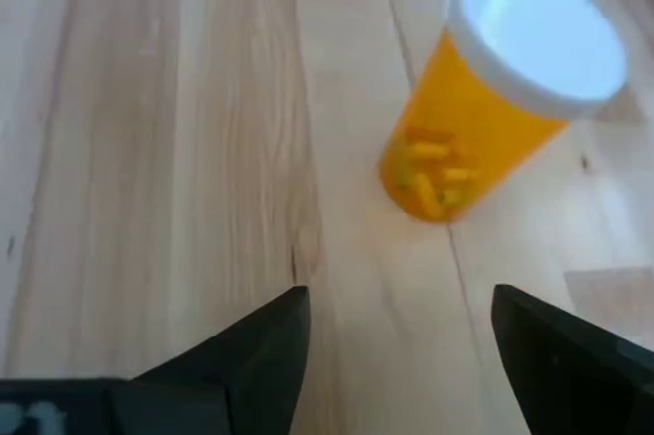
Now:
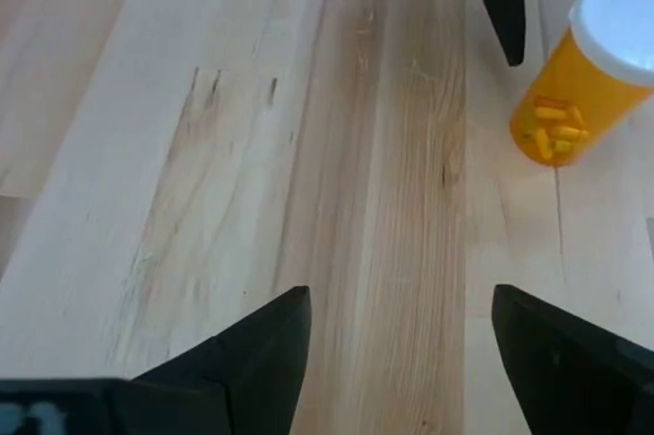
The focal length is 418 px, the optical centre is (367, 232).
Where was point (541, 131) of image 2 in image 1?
[421, 178]
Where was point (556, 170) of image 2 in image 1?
[449, 228]
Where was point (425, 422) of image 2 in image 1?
out of view
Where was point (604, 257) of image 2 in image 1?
hidden
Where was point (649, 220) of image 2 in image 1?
[566, 274]
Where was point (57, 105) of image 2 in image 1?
out of view
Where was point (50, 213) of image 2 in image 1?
out of view
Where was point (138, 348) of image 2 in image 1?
out of view
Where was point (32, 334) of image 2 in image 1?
out of view
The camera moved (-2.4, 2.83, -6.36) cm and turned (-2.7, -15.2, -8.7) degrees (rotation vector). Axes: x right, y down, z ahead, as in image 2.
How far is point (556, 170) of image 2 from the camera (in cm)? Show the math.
In image 1: (449, 228)
Lens distortion: small
With the camera's turn undone = (449, 228) rotated by (2.7, 15.2, 8.7) degrees = (574, 230)
Shift in y = 230 - 170 = 60 px
Pixels from centre = 230 - 232 = -2 px
Depth = (focal length · move down - pixels from centre · move ahead) / shift = (418 · 2.83 - (-2) · (-6.36)) / 60 = (1182.94 - 12.72) / 60 = 1170.22 / 60 = 19.5 cm
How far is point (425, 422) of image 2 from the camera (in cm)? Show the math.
In image 1: out of view, so can't triangulate
Depth by eye ≈ 14.8 cm
